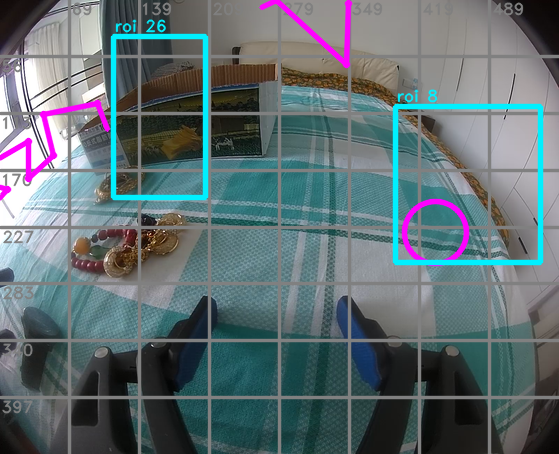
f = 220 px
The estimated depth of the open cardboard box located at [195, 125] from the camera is 19.5cm.
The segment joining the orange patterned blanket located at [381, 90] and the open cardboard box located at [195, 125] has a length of 220.2cm.
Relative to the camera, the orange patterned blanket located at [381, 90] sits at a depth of 152.0cm.
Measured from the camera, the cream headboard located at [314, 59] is 149.6cm away.
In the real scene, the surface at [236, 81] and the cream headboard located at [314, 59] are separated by 195.7cm, point to point.
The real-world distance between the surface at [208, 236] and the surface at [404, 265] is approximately 14.7cm.
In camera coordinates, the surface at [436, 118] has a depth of 170.7cm.
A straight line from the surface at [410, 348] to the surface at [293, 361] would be 6.1cm long.
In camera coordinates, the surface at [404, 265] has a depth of 13.7cm.
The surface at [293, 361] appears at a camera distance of 10.1cm.
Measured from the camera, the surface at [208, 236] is 15.6cm away.
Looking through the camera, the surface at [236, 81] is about 30.1cm away.
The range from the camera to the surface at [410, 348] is 6.3cm.
